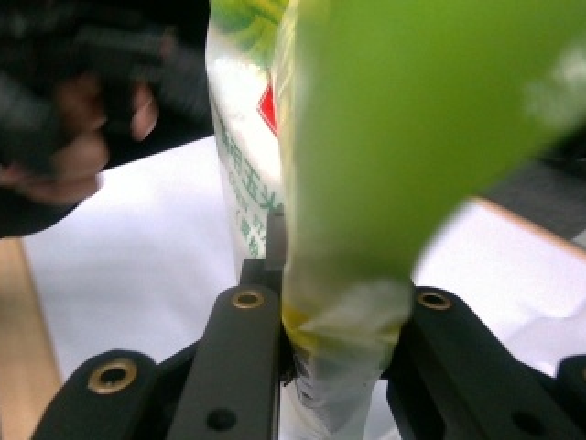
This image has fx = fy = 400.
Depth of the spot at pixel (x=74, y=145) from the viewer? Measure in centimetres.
Around 20.1 cm.
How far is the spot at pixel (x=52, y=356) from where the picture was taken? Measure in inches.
14.3 in, roughly.
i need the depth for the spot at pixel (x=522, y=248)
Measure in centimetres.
Depth: 45.9 cm.
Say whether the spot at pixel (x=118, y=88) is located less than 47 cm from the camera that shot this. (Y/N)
Y.
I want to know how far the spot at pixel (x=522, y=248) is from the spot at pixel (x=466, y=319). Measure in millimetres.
About 453 mm.
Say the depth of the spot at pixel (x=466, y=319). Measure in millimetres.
About 70 mm from the camera.
